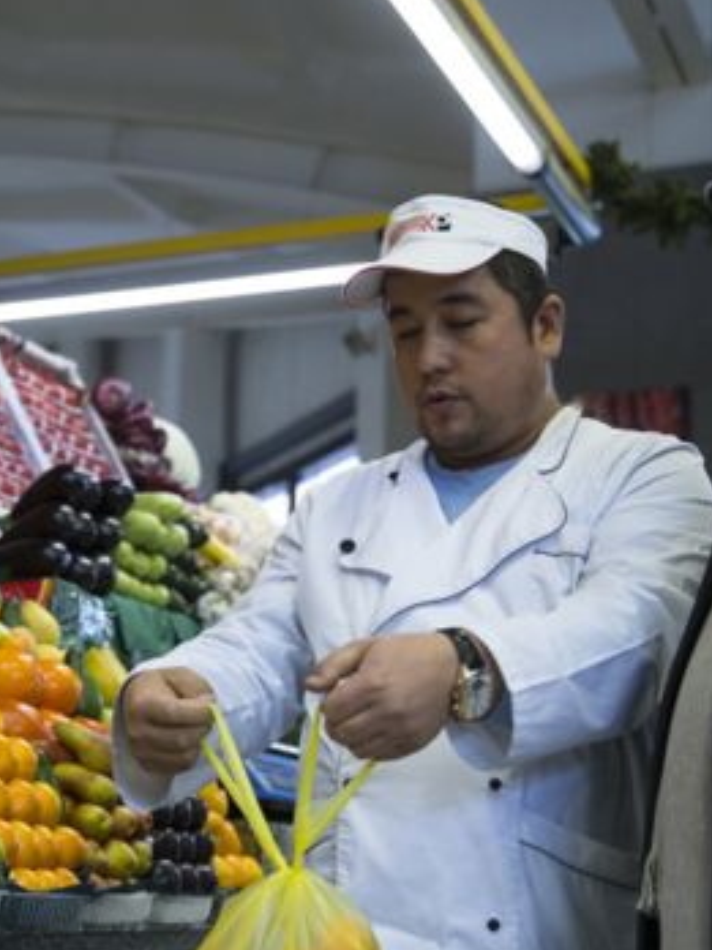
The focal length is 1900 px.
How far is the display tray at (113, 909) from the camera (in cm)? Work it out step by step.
Endpoints: (84, 912), (152, 909)
Physical size ≈ 11.9 cm
Size in the image = √((152 − 84)² + (912 − 909)²) = 68 px
Distance = focal length × physical size / size in the image = 1900 × 11.9 / 68 = 332.5 cm
